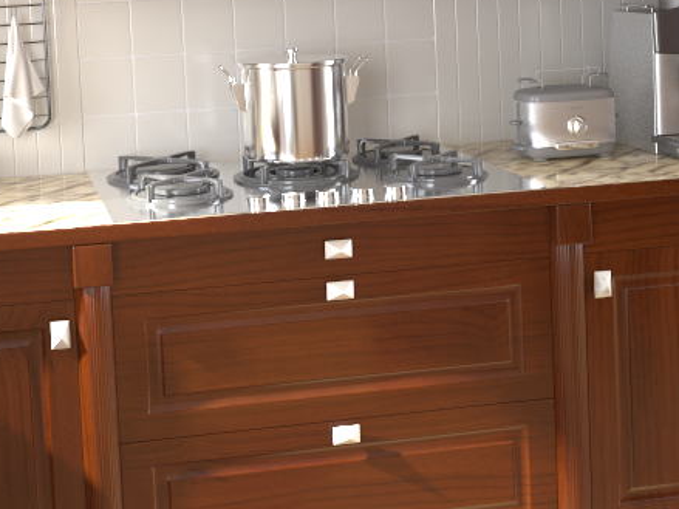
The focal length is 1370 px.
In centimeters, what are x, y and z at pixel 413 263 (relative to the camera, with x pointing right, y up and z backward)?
(14, -1, -260)

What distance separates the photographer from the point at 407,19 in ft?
10.2

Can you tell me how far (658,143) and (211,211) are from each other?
3.28ft

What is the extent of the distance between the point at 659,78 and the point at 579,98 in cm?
18

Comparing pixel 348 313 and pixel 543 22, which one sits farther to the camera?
pixel 543 22

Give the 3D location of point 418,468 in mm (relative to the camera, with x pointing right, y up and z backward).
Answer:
(143, -393, -2689)

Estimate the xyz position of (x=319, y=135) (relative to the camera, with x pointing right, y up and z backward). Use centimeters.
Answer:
(-4, 23, -270)

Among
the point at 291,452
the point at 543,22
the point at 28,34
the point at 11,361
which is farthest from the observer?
the point at 543,22

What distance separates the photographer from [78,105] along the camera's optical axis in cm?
295

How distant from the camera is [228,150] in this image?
10.0ft

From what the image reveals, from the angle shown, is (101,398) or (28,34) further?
(28,34)

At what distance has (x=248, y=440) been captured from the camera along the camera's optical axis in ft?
8.50

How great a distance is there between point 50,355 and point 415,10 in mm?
1195

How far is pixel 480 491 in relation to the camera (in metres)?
2.73

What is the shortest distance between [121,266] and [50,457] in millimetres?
367

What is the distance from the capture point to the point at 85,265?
240 centimetres

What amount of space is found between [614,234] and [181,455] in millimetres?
917

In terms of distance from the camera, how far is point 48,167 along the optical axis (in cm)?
296

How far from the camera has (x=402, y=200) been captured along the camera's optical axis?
8.31ft

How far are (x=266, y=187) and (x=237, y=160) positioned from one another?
0.39m

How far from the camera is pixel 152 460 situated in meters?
2.55

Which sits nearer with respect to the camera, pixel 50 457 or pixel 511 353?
pixel 50 457

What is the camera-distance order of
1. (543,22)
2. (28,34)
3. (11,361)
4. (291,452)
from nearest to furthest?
1. (11,361)
2. (291,452)
3. (28,34)
4. (543,22)
